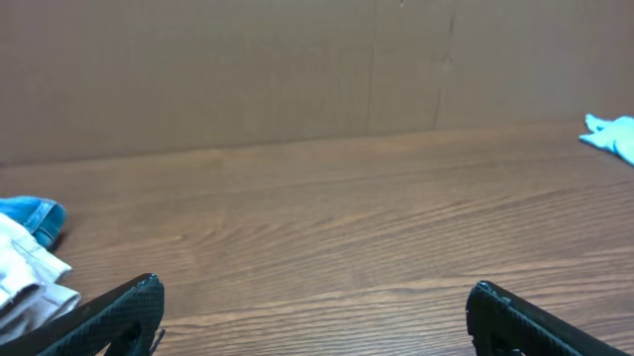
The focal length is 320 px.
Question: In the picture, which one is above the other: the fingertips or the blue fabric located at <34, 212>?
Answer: In the picture, the blue fabric located at <34, 212> is above the fingertips.

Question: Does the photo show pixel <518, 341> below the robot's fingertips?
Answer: Yes.

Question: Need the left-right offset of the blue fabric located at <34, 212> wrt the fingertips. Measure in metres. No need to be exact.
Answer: That's 0.31 metres left.

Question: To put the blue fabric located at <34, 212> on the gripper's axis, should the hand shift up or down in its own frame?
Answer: The gripper should go down.

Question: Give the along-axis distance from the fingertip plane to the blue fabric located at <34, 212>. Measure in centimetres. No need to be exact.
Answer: The blue fabric located at <34, 212>: 22 centimetres.

